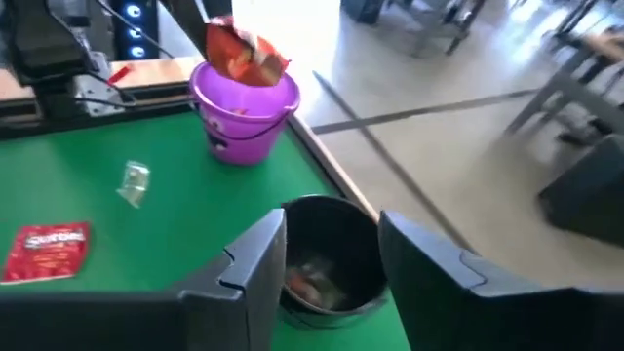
Tell me which way, left or right, the TCP should go for the red candy packet at (49, 250).
Left.

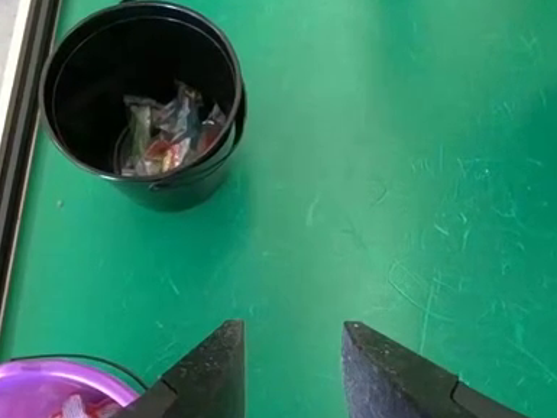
Tell me which way, left or right, the TCP should go for the purple bowl at (3, 405).
Left.

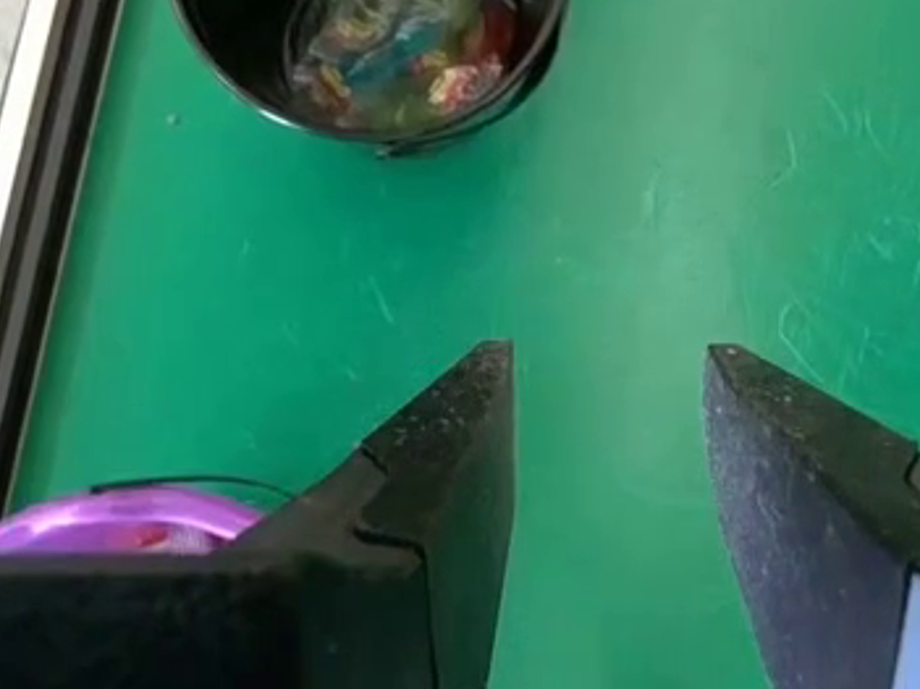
Tell me which way, left or right, the TCP should go for the purple bowl at (158, 520).
Left.

